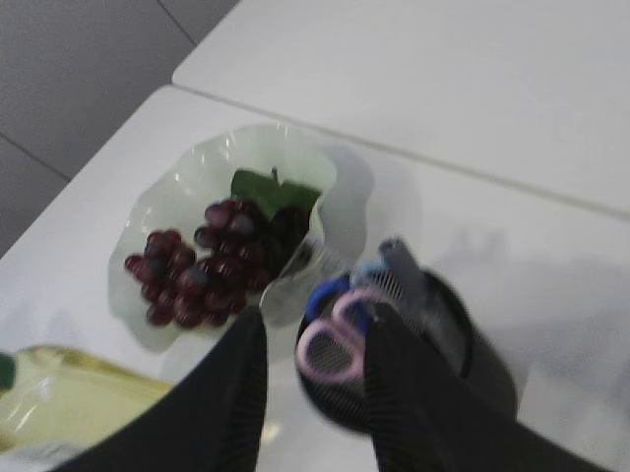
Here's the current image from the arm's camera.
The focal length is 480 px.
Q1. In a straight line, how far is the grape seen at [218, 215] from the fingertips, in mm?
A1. 229 millimeters

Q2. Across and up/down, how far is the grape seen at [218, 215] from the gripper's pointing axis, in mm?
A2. left by 62 millimeters, then down by 65 millimeters

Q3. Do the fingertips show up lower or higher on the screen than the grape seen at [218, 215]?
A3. lower

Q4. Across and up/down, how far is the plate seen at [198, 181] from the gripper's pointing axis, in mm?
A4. left by 105 millimeters, then down by 89 millimeters

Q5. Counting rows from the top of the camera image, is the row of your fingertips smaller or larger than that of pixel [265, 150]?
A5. larger

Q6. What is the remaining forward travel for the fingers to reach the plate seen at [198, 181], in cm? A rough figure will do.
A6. 35 centimeters

